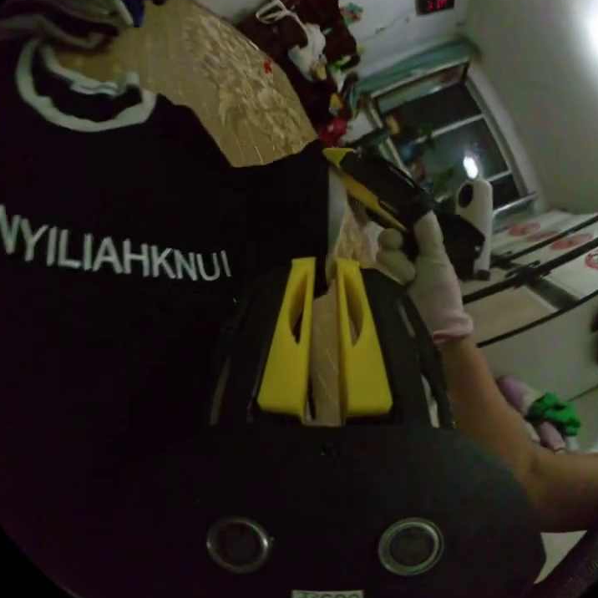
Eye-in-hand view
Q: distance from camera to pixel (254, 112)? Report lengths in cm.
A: 44.6 centimeters, roughly.
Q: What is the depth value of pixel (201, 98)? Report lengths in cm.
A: I'd estimate 29.4 centimeters.
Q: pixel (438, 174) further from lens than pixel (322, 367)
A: yes
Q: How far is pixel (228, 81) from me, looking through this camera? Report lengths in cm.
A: About 38.0 centimeters from the camera.
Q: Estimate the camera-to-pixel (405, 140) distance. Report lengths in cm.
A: 270.2 centimeters.
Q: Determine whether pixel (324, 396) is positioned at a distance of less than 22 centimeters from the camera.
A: no
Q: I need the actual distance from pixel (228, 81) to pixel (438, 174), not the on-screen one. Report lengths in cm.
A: My estimate is 345.2 centimeters.
